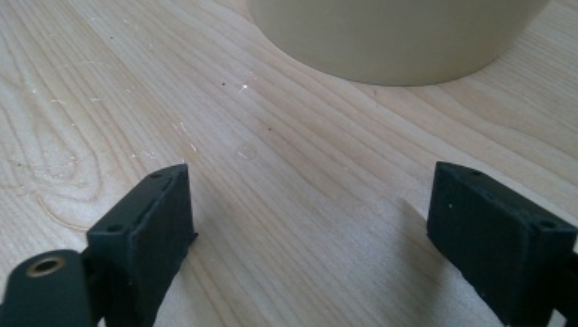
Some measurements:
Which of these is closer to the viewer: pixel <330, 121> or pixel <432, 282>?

pixel <432, 282>

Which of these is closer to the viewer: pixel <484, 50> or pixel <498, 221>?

pixel <498, 221>

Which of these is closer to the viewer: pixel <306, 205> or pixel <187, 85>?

pixel <306, 205>

